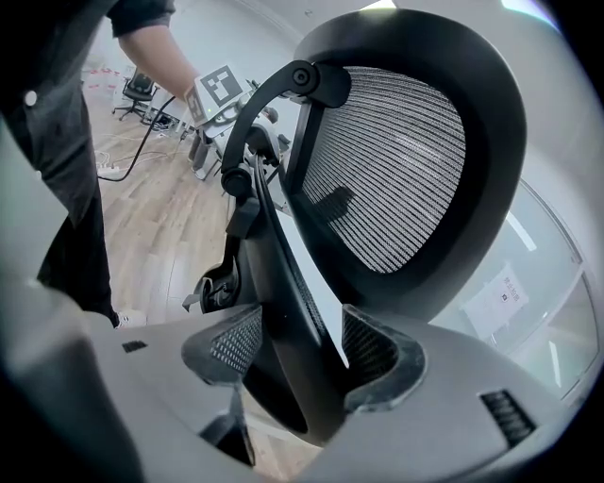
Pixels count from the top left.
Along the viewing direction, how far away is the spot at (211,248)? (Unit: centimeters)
103.0
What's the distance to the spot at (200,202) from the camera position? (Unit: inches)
47.4
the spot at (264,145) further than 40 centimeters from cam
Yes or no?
No
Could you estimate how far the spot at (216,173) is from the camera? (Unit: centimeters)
162.8
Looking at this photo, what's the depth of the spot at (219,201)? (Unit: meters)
1.403
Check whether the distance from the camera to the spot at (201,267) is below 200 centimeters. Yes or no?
Yes
